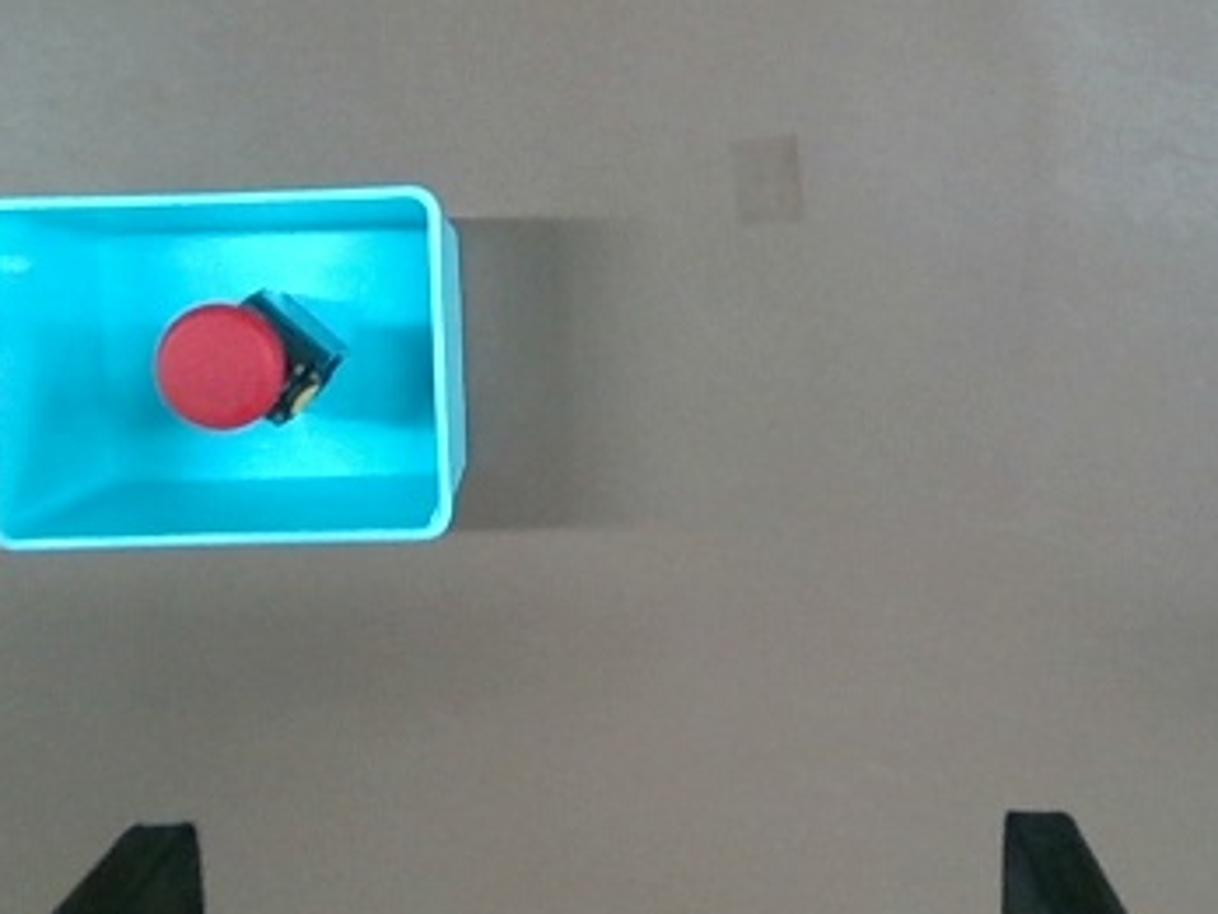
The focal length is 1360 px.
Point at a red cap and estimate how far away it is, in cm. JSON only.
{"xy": [222, 365], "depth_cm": 40.4}
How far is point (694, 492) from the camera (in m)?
0.487
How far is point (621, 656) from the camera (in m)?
0.490
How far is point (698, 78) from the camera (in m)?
0.479
